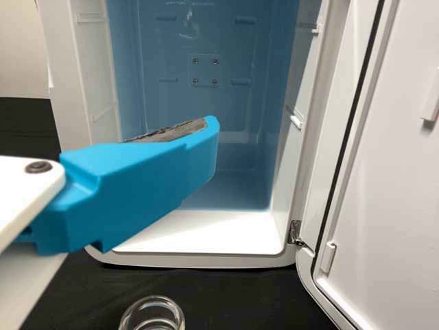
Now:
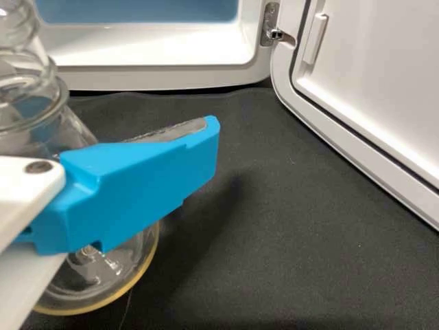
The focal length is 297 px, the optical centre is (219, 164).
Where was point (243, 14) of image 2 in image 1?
[274, 208]
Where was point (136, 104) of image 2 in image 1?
[190, 280]
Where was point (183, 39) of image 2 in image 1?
[229, 225]
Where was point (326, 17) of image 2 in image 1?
[334, 246]
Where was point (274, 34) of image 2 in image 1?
[297, 242]
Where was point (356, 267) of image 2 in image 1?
out of view
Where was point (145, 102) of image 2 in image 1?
[197, 278]
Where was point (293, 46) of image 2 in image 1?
[313, 254]
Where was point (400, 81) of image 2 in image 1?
[391, 312]
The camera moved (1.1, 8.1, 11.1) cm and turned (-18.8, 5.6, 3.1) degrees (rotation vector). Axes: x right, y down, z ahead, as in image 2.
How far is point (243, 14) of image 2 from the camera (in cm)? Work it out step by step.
Same point in image 1: (274, 208)
Lens distortion: small
Without the rotation = (274, 208) rotated by (18.8, -5.6, -3.1) degrees = (244, 107)
Parallax in y = 107 - 14 = 93 px
Pixels from centre = 107 - 164 = -57 px
Depth = (focal length * move down - pixels from centre * move ahead) / parallax = (297 * 8.1 - (-57) * 11.1) / 93 = (2405.7 - (-632.7)) / 93 = 3038.4 / 93 = 32.7 cm
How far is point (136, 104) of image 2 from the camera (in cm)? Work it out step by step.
Same point in image 1: (190, 280)
Lens distortion: small
Without the rotation = (190, 280) rotated by (18.8, -5.6, -3.1) degrees = (167, 180)
Parallax in y = 180 - 104 = 76 px
Pixels from centre = 180 - 164 = 16 px
Depth = (focal length * move down - pixels from centre * move ahead) / parallax = (297 * 8.1 - 16 * 11.1) / 76 = (2405.7 - 177.6) / 76 = 2228.1 / 76 = 29.3 cm
